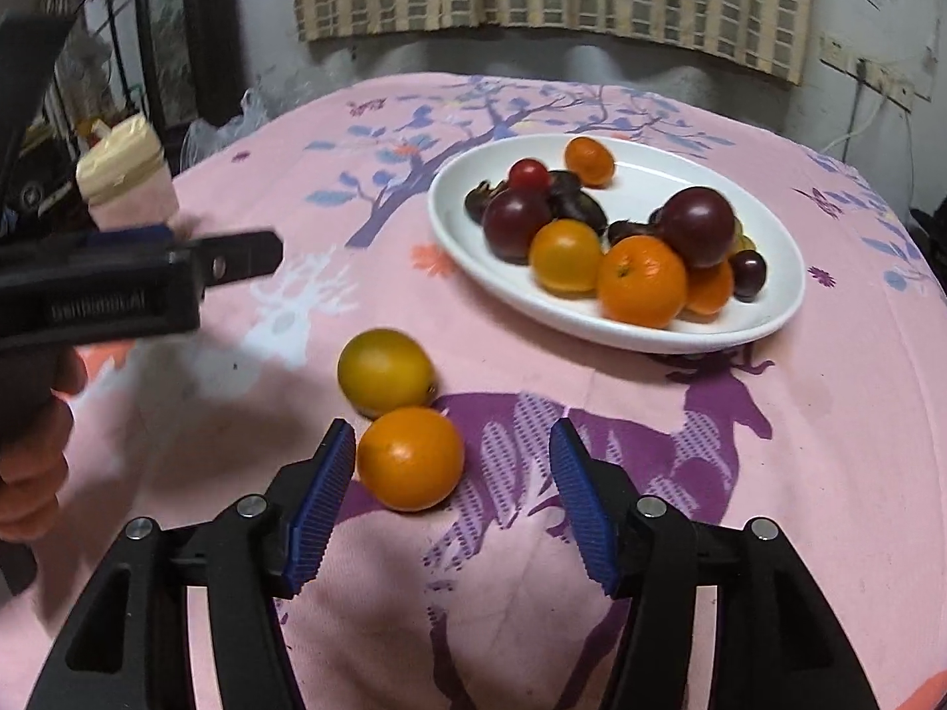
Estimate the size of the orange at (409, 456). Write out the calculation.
Actual size ≈ 3.6 cm
Endpoints: (375, 421), (448, 495)
Size in the image = √((448 − 375)² + (495 − 421)²) = 104 px
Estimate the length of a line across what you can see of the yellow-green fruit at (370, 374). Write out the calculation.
Actual size ≈ 3.8 cm
Endpoints: (339, 383), (428, 359)
Size in the image = √((428 − 339)² + (383 − 359)²) = 92 px
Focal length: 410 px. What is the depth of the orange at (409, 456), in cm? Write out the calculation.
Depth = focal length × actual size / size in the image = 410 × 3.6 / 104 = 14.2 cm
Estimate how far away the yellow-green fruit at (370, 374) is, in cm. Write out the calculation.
Depth = focal length × actual size / size in the image = 410 × 3.8 / 92 = 16.9 cm
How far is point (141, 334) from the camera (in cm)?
7.8
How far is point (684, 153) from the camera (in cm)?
37.5
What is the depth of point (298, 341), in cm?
21.1
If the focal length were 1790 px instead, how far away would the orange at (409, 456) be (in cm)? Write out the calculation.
Depth = focal length × actual size / size in the image = 1790 × 3.6 / 104 = 62.0 cm
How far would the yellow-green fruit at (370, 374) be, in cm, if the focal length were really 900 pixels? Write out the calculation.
Depth = focal length × actual size / size in the image = 900 × 3.8 / 92 = 37.2 cm
